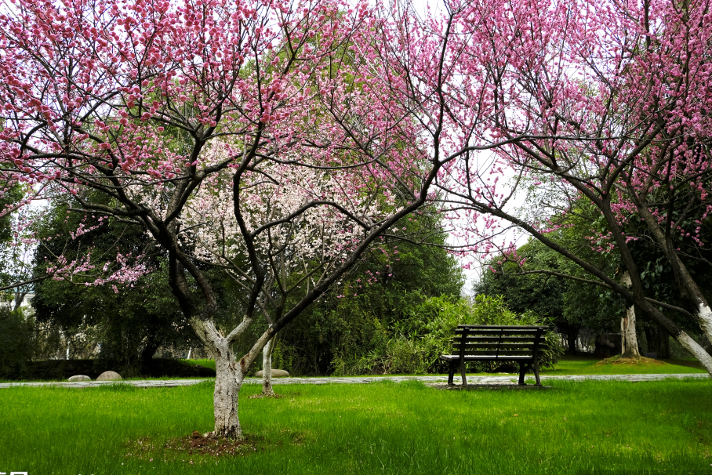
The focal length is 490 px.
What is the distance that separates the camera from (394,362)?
47.8 feet

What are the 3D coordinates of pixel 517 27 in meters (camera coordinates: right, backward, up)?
(1.88, -5.61, 2.44)

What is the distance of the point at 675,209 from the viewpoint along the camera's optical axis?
7594 mm

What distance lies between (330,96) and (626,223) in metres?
5.54

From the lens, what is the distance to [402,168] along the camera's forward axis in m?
6.88

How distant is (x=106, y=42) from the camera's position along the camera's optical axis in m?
3.41

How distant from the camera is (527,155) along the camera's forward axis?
21.1 ft

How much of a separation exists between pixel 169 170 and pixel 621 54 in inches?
219

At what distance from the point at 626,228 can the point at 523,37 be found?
414 cm

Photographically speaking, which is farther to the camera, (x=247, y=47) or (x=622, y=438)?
(x=622, y=438)

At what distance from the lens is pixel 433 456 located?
4.01 meters

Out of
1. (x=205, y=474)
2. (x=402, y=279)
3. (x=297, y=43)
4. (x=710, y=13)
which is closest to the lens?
(x=205, y=474)

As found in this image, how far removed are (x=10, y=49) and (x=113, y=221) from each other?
14912 millimetres

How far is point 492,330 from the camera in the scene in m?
8.52

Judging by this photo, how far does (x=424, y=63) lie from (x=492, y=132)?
124 cm

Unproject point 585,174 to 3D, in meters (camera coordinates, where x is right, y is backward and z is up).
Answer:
(3.40, -7.20, 0.94)

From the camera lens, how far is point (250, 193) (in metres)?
9.59

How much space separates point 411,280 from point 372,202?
11708 millimetres

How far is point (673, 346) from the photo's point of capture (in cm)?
3540

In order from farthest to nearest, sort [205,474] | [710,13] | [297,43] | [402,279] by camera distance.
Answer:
[402,279]
[710,13]
[297,43]
[205,474]

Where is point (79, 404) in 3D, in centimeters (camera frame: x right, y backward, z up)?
(-393, -697, -237)

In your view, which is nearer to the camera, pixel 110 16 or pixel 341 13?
pixel 110 16

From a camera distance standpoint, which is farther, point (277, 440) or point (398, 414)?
point (398, 414)
